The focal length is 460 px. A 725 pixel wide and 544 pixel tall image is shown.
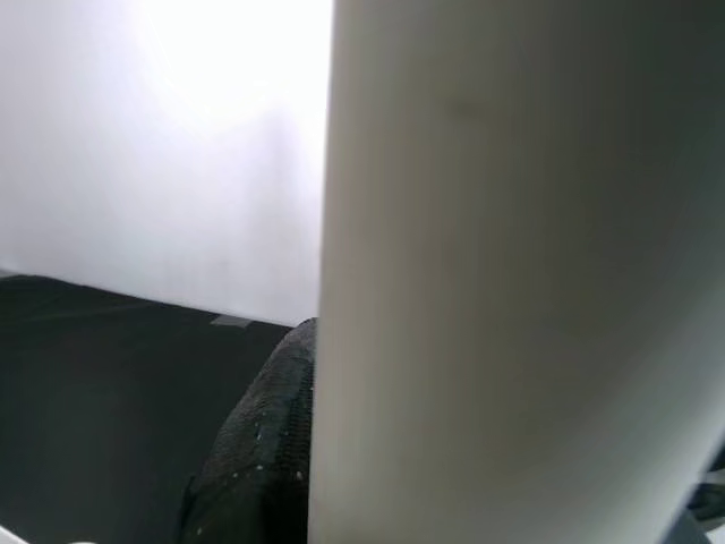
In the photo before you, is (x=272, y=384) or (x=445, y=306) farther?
(x=272, y=384)

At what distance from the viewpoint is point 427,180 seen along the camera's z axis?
81mm

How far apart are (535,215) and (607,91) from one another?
1.4 centimetres

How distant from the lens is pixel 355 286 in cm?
6.3

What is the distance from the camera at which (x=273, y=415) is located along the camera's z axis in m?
0.070

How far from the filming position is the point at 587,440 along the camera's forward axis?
0.057m

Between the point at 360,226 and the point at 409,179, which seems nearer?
the point at 360,226

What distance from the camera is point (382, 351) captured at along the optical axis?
0.060 meters

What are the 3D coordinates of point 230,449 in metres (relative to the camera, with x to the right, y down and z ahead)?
(-0.020, 0.026, 0.068)

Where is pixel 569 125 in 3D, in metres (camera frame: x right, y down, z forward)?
(0.021, -0.016, 0.048)

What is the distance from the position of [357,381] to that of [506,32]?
0.045 metres

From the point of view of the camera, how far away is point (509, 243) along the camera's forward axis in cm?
5.2

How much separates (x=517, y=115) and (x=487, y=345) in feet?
0.086

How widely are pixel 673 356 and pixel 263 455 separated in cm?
5.5

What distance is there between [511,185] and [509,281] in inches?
0.43

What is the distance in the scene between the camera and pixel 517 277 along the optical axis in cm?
5.3

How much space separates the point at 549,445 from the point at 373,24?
0.063 m

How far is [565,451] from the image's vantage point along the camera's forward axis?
0.057 meters

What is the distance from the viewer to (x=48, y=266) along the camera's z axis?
30.76 inches

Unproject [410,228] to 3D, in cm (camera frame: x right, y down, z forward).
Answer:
(0.6, -0.6, 5.8)
